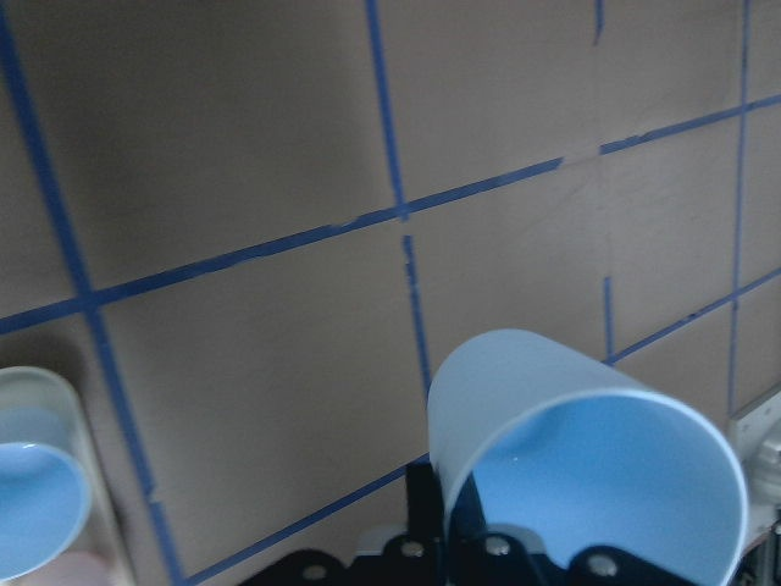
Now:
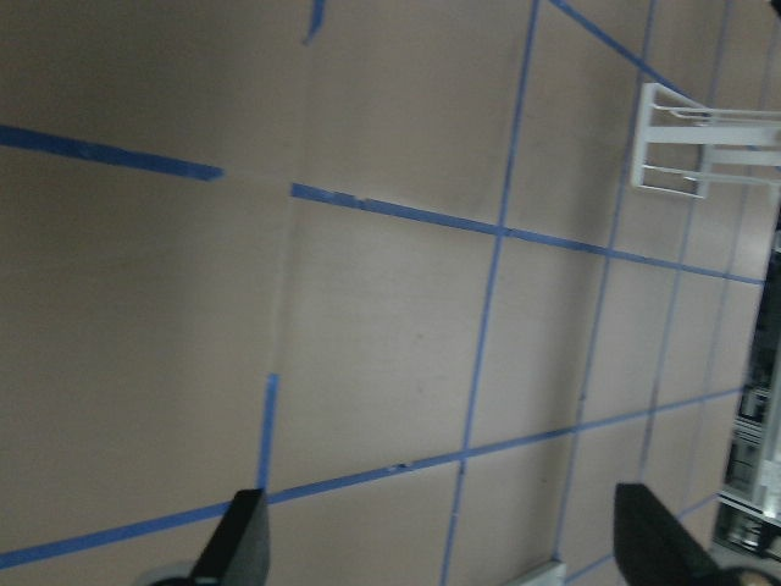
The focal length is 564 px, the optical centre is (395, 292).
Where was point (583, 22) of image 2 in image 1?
out of view
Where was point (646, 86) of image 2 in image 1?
out of view
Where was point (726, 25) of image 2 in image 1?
out of view
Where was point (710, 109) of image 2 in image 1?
out of view
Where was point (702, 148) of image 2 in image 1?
out of view
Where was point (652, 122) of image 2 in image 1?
out of view
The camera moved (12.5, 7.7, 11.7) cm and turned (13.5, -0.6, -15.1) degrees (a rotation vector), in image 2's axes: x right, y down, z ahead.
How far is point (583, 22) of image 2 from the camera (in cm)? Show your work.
In image 1: out of view, so can't triangulate
Depth by eye ≈ 50.6 cm
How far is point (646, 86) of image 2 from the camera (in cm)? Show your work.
In image 1: out of view, so can't triangulate
Depth by eye ≈ 56.1 cm
